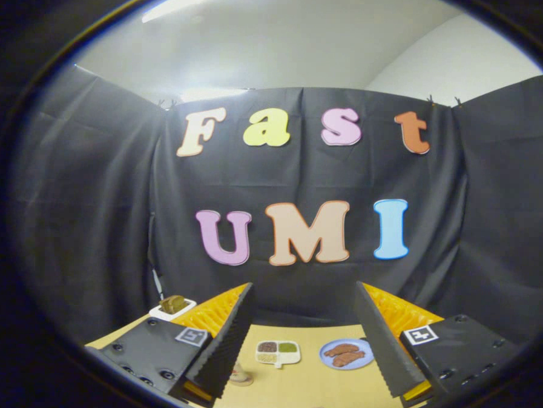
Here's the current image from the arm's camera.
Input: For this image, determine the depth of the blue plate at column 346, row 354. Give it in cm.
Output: 43.7
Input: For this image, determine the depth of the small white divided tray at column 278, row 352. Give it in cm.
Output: 50.6
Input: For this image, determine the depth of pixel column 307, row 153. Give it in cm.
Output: 87.0
